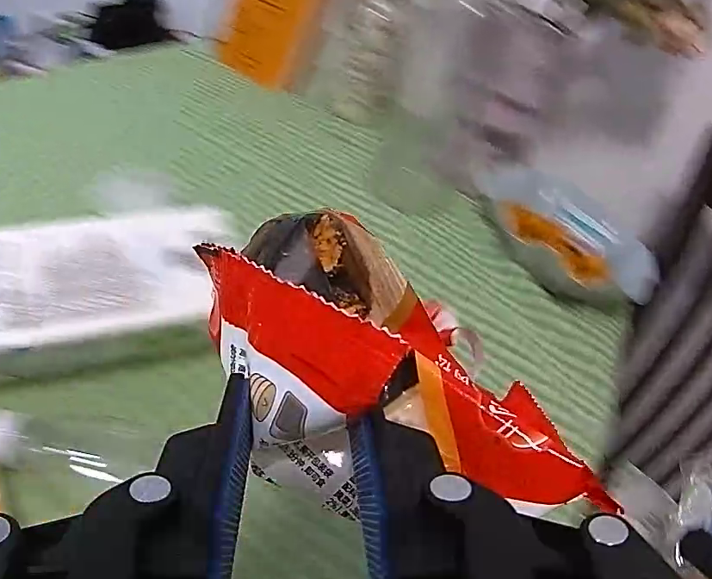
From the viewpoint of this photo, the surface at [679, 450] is 0.64 meters away.
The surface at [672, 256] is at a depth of 0.55 meters.
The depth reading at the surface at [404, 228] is 0.54 meters.
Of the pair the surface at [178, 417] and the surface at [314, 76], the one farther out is the surface at [314, 76].
